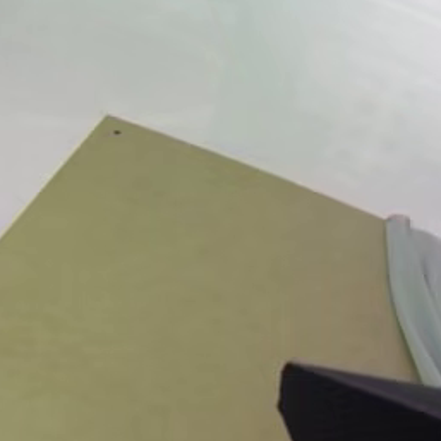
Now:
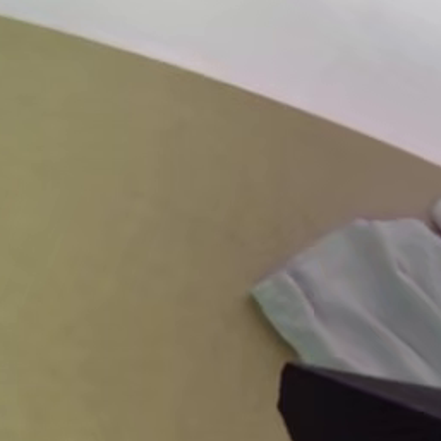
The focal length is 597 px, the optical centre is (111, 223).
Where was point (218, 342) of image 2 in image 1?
hidden
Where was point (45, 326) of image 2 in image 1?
[269, 374]
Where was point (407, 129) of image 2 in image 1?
out of view
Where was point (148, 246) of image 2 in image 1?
[342, 330]
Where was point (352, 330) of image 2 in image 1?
out of view
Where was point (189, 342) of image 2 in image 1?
hidden
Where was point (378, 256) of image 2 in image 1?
out of view
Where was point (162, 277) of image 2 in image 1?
[351, 352]
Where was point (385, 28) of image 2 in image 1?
out of view
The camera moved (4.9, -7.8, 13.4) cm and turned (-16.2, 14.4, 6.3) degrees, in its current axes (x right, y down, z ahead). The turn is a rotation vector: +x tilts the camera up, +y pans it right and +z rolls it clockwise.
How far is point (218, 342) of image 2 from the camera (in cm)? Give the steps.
Same point in image 1: hidden, so can't triangulate
Depth by eye ≈ 34.7 cm
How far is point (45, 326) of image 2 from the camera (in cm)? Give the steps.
Same point in image 1: (269, 374)
Lens distortion: too large to triangulate
Depth by eye ≈ 32.7 cm
